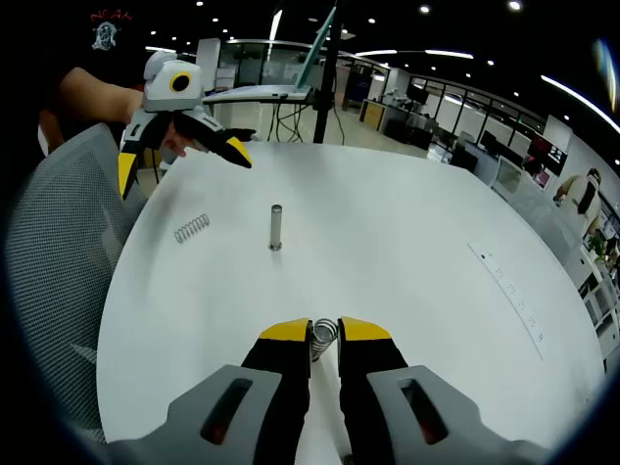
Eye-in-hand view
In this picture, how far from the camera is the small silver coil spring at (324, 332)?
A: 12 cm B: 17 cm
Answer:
A
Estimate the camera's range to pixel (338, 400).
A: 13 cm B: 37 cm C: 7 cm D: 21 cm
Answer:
A
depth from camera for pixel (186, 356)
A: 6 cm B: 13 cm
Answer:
B
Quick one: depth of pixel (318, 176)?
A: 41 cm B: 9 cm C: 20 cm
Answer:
A
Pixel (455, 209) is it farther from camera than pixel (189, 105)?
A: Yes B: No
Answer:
A
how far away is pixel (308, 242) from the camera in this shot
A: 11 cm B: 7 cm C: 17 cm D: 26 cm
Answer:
D
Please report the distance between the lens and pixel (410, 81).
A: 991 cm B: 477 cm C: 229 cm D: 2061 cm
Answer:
B
